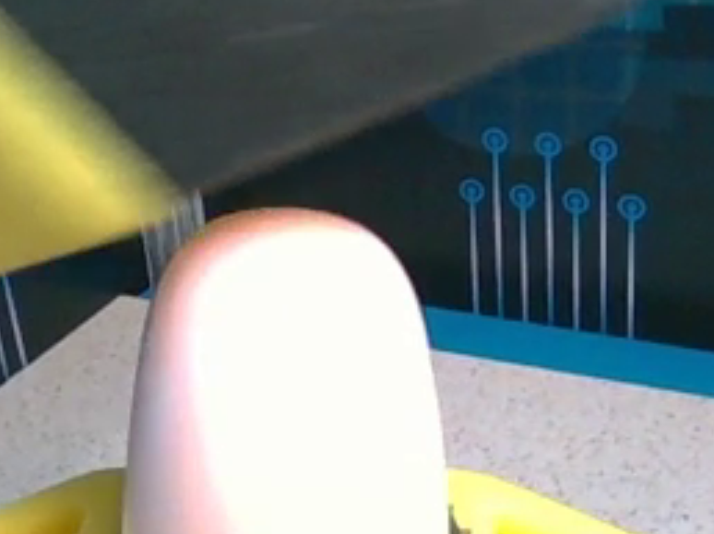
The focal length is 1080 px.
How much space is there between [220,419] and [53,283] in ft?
2.462

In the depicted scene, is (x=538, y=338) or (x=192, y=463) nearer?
(x=192, y=463)

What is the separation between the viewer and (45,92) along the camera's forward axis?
0.065 metres

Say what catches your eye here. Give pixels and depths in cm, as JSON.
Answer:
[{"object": "charging case", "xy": [286, 449], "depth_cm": 6.5}]

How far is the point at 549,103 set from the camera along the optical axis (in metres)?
0.711

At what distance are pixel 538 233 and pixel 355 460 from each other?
0.703 meters

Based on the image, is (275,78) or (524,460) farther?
(524,460)

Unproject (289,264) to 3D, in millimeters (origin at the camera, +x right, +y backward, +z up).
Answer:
(-5, -72, 0)

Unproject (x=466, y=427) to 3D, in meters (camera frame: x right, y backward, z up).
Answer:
(0.064, -0.668, -0.094)

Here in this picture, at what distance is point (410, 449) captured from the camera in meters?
0.069

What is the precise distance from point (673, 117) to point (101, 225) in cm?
65.5

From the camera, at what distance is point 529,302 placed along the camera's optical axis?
78.4cm

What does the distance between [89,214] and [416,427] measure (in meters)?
0.025

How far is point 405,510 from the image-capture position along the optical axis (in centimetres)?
6.8

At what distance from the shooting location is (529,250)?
766mm

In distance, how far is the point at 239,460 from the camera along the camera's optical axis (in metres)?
0.065

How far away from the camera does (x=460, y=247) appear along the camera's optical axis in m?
0.789
